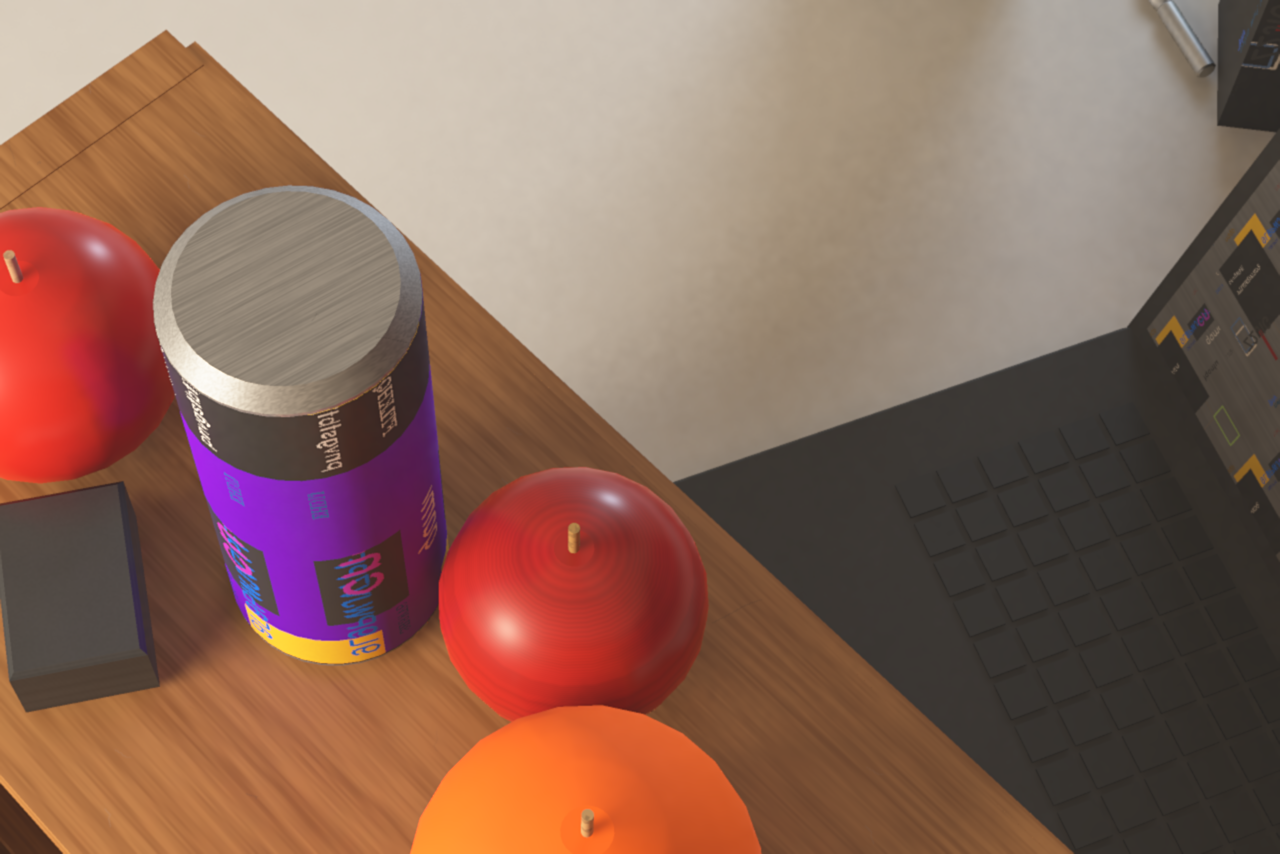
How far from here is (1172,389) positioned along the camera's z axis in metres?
1.016

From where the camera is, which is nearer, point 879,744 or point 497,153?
point 879,744

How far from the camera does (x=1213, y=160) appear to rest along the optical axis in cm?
109.1

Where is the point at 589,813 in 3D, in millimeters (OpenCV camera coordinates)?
(-10, 77, 477)

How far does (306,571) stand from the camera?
0.525m

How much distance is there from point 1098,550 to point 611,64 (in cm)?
32.2

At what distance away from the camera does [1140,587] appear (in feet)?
3.200

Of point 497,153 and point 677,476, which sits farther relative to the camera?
point 497,153

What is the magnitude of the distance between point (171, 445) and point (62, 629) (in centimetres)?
6.6

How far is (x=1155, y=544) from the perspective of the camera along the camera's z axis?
98.4cm

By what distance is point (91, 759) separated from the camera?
564mm

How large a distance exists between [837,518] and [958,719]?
3.87 inches

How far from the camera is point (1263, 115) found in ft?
3.570

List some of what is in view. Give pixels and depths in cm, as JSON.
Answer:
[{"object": "block", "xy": [74, 598], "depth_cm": 55.9}]

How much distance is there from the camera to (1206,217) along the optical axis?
1.076m

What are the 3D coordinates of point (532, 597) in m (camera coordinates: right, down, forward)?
(-0.024, 0.038, 0.527)

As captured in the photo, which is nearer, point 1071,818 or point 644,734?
point 644,734

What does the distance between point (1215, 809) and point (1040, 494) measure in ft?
0.486
